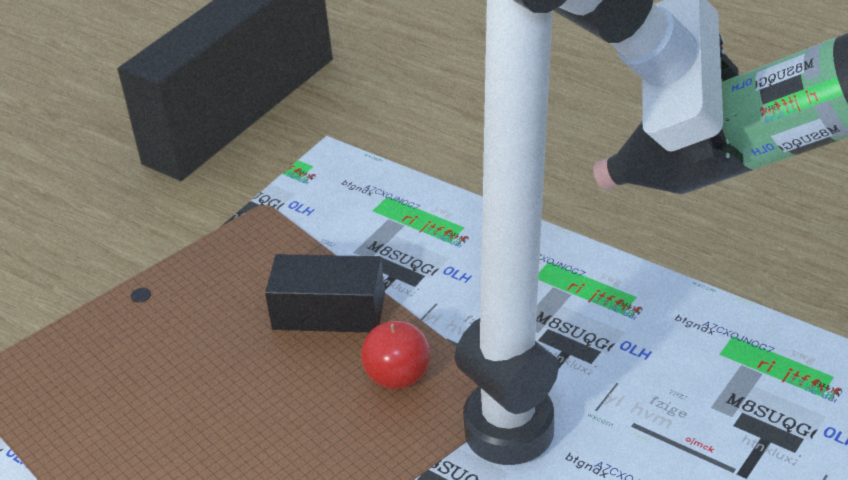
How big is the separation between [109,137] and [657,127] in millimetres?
2144

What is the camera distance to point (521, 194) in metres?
1.150

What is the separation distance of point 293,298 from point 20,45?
2.268 metres

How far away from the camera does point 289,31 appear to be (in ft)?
10.385

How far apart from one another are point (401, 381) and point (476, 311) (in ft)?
0.483

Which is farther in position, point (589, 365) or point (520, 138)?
point (589, 365)

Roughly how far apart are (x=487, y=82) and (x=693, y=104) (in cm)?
21.6

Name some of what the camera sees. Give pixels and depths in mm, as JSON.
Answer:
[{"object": "box", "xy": [325, 293], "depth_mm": 1446}]

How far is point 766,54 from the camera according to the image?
324.6 cm

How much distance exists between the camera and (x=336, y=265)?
147.7cm

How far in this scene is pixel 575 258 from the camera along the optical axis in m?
1.545

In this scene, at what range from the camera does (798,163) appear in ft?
9.665

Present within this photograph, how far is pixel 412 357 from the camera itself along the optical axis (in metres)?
1.378

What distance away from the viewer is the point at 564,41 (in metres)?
3.341

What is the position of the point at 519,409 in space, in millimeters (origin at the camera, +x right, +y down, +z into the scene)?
(86, 152, 1285)

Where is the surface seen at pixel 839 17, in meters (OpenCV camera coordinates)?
(0.971, -0.520, 3.339)

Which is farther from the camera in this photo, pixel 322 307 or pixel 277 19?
pixel 277 19
